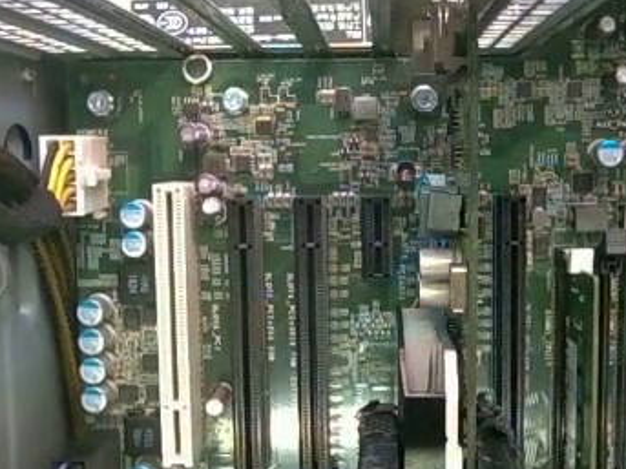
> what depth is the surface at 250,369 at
23.2 cm.
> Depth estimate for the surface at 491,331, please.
22.2 cm.
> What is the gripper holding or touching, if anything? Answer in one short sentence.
No gripper can be clearly seen holding or touching anything.
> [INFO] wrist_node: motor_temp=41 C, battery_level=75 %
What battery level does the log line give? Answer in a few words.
75 %
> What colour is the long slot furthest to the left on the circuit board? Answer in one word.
White
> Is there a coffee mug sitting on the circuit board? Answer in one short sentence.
No, there is no coffee mug on the circuit board.
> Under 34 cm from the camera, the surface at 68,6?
Yep.
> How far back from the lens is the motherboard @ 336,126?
22.2 cm.
